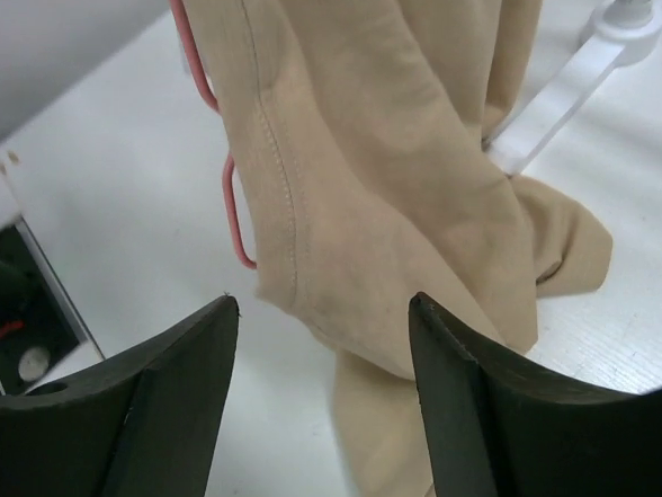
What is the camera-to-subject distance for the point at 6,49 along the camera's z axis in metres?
0.59

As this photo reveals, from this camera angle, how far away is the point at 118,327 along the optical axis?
0.40 m

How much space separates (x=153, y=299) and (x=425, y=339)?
1.119ft

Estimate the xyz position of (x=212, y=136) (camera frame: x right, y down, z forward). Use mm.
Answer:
(-130, -122, 486)

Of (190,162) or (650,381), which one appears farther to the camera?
(190,162)

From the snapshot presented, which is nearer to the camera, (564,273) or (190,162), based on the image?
(564,273)

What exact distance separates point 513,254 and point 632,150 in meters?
0.16

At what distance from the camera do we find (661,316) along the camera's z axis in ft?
0.94

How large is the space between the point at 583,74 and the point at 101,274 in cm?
47.4

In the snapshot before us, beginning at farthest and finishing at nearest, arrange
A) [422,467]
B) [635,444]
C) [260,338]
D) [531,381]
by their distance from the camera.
[260,338] > [422,467] > [531,381] > [635,444]

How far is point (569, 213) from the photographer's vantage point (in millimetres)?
304

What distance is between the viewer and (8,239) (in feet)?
1.61

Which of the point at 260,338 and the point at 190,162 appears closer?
the point at 260,338

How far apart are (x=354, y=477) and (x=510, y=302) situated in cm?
15.4

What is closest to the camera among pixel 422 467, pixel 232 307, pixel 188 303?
pixel 232 307

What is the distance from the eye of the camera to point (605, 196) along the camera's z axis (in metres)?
0.33

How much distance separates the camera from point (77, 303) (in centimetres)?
42.9

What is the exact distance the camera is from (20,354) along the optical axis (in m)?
0.41

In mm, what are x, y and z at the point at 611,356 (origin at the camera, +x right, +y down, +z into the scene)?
(183, 70, 284)

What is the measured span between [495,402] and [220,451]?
307mm

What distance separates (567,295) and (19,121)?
2.441 feet

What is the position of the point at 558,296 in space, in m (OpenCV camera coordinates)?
(0.161, 0.034, 0.310)

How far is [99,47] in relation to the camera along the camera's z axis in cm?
65.0
